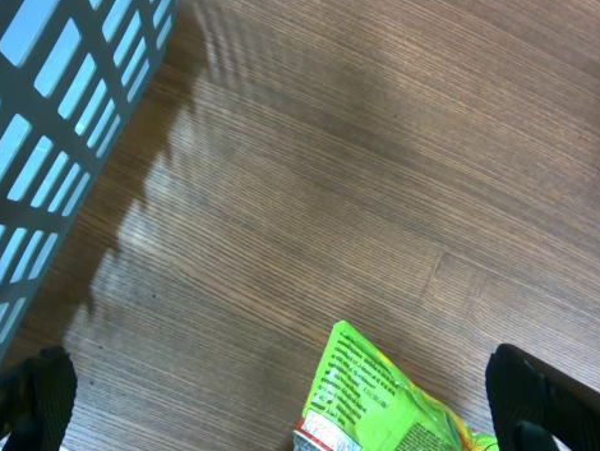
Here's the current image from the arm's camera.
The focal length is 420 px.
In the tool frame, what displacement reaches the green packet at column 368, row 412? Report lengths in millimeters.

right 52 / down 141 / forward 104

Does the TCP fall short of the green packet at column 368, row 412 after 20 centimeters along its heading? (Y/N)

N.

